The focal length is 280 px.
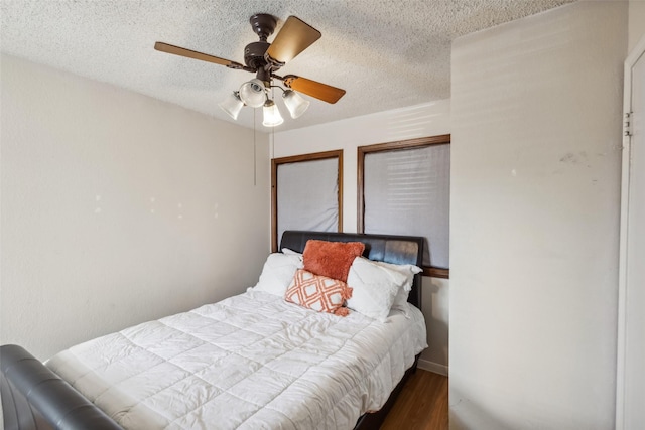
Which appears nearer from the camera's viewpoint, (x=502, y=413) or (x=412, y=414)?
(x=502, y=413)

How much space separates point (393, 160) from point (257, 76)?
1.66m

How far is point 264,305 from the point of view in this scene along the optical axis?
92.1 inches

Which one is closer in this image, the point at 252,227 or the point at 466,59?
the point at 466,59

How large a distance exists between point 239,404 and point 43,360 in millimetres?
1640

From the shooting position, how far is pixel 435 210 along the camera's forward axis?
8.29 ft

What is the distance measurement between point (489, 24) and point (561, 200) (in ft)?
3.10

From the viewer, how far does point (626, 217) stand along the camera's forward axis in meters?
1.11

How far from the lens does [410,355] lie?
2.06 m

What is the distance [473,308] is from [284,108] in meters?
2.29

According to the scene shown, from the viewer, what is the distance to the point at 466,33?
1.52 meters

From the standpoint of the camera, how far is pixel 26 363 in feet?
4.09

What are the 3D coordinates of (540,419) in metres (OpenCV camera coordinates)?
(1.01, 0.95, 1.31)

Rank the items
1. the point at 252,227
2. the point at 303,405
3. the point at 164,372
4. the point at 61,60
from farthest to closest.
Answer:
the point at 252,227
the point at 61,60
the point at 164,372
the point at 303,405

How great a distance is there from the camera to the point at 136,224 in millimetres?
2332

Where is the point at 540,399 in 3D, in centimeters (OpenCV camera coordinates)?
(101, 86, 132)

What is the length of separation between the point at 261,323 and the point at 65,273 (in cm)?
139

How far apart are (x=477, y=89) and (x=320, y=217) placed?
205 centimetres

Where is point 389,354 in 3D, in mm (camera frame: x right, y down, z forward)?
(424, 886, 1794)

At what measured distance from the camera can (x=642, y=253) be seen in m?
0.99

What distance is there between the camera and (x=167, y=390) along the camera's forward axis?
1247mm

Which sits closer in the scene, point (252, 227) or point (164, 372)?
point (164, 372)

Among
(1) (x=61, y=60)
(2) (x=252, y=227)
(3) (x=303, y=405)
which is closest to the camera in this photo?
(3) (x=303, y=405)
